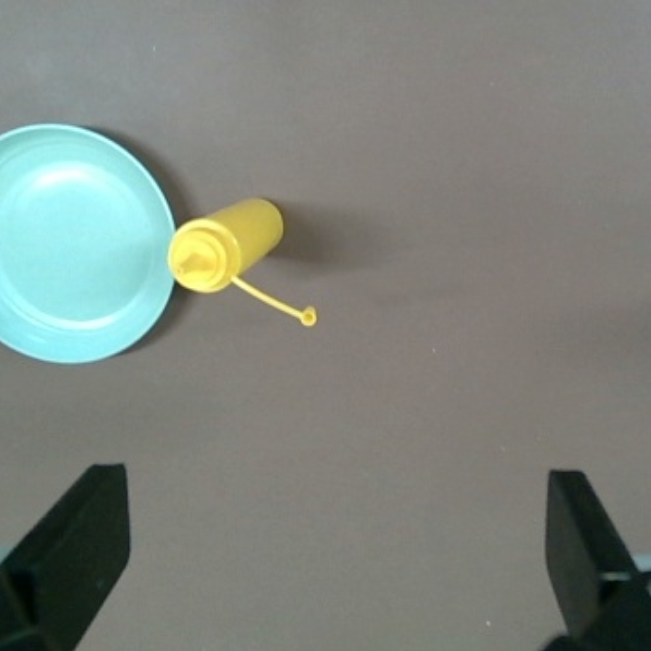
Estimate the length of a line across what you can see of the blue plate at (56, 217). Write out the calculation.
Actual size ≈ 19.8 cm
Opposite edges: (57, 124), (57, 361)
Apparent size = 361 - 124 = 237 px
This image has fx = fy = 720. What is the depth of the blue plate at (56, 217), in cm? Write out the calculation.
Depth = focal length * actual size / apparent size = 720 * 19.8 / 237 = 60.2 cm
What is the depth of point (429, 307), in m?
0.597
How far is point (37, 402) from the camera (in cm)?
63.0
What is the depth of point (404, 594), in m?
0.641
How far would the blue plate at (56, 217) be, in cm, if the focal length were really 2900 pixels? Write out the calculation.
Depth = focal length * actual size / apparent size = 2900 * 19.8 / 237 = 242.3 cm
